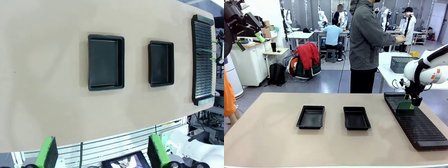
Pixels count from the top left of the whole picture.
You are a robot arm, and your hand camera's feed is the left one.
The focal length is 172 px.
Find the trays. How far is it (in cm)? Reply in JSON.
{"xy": [106, 62], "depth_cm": 61.7}
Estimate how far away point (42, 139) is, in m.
0.558
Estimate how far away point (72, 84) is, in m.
0.579
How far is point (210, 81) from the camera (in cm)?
87.6
